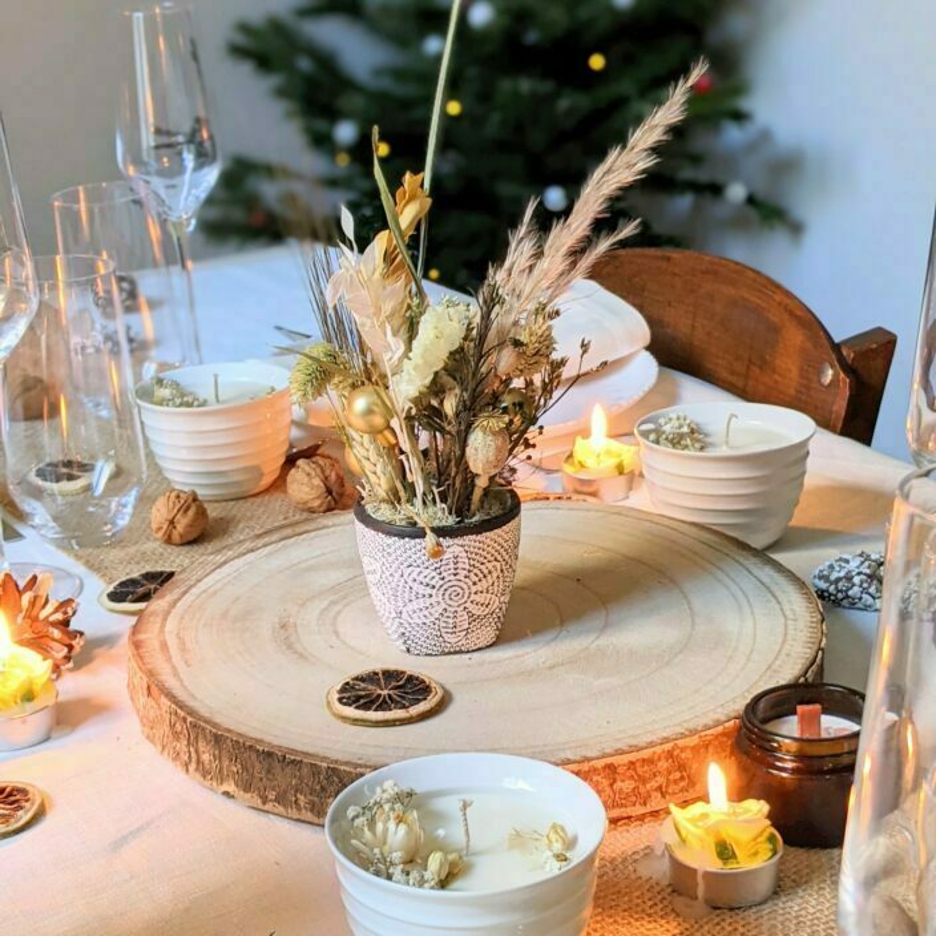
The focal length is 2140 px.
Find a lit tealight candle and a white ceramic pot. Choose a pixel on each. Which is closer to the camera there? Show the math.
Lit tealight candle: at (722, 848), depth: about 76.3 cm
White ceramic pot: at (731, 471), depth: about 101.8 cm
Comparison: 76.3 < 101.8
Answer: lit tealight candle
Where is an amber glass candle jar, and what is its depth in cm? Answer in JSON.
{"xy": [802, 761], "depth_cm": 78.3}
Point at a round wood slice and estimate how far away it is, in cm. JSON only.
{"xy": [544, 689], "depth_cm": 86.6}
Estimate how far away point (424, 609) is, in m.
0.892
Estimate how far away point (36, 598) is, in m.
0.915
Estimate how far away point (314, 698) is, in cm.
86.5
